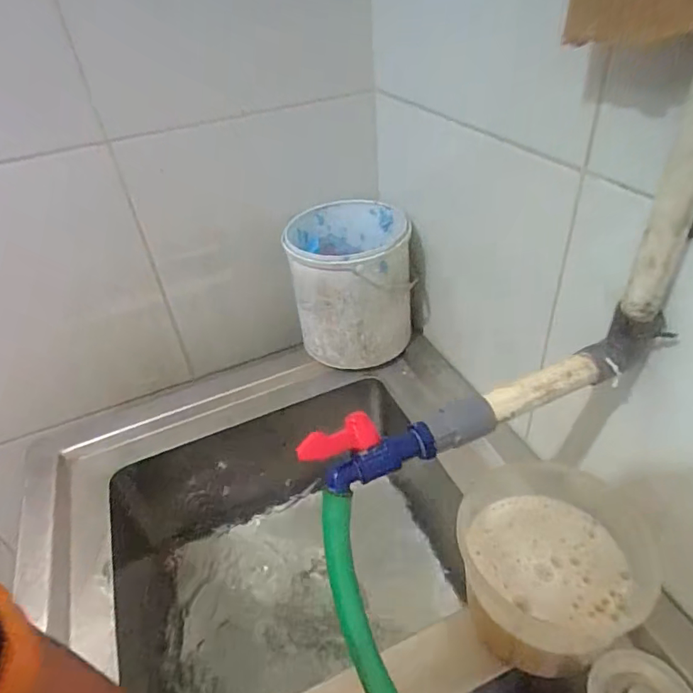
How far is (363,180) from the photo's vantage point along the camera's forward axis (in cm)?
91.2

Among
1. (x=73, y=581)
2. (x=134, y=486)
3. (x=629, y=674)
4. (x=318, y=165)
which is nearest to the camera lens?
(x=629, y=674)

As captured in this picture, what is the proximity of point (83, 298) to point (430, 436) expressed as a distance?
630 millimetres

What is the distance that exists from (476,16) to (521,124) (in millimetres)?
398

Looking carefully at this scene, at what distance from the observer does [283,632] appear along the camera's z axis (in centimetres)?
62.4

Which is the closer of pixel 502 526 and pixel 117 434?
pixel 502 526

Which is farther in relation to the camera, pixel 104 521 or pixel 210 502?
pixel 210 502

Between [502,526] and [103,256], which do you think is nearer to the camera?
[502,526]

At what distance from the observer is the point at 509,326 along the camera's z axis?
0.768 meters

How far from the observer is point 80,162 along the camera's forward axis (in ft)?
2.083

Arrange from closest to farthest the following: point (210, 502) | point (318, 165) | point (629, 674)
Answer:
point (629, 674), point (210, 502), point (318, 165)

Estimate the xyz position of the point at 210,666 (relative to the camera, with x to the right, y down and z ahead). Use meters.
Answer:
(-0.162, 0.380, 0.598)

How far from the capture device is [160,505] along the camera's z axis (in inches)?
28.47

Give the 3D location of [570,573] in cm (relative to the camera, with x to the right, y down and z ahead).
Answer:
(19.6, 19.8, 43.9)

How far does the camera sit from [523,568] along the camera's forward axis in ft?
1.458

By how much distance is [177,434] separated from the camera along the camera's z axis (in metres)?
0.710

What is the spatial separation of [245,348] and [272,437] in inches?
6.47

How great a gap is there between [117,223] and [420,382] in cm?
47.8

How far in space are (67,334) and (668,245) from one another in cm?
79.1

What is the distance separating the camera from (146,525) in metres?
0.718

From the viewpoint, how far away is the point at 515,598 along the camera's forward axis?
1.391ft

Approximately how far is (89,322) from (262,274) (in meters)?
0.283

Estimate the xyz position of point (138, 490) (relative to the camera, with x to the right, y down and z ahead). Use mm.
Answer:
(-288, 199, 695)
